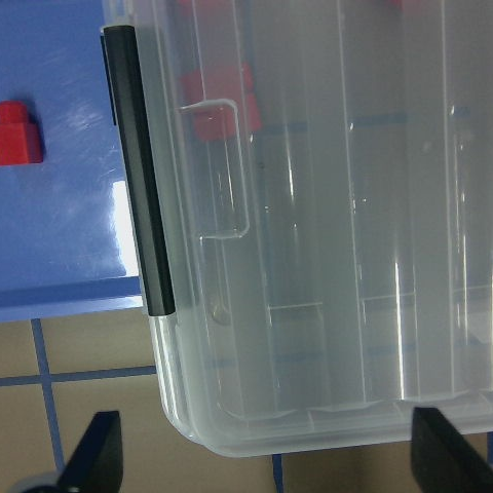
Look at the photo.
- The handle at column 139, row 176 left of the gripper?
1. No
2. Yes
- 2
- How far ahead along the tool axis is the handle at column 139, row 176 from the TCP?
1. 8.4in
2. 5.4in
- 2
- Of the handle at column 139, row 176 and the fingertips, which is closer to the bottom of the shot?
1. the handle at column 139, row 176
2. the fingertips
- 2
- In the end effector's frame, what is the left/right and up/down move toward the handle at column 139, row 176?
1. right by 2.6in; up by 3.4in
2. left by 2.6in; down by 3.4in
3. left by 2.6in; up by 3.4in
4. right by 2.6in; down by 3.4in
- 3
